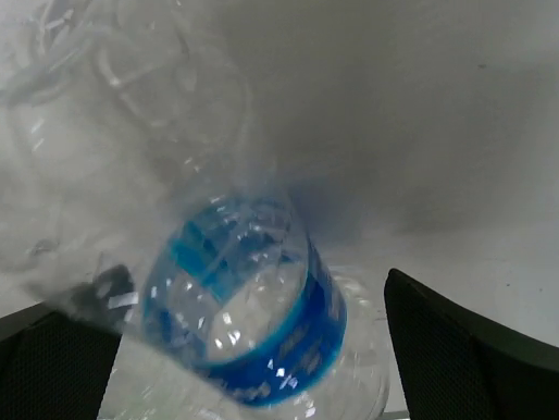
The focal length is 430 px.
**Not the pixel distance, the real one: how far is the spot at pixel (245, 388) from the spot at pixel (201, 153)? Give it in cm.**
7.2 cm

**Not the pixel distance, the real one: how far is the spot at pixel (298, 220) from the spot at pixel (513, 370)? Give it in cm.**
9.7 cm

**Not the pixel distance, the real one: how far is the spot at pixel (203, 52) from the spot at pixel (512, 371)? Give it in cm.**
9.7 cm

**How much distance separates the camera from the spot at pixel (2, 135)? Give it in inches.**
5.2 in

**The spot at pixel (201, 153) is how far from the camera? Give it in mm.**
134 mm

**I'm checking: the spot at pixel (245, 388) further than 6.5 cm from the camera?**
yes

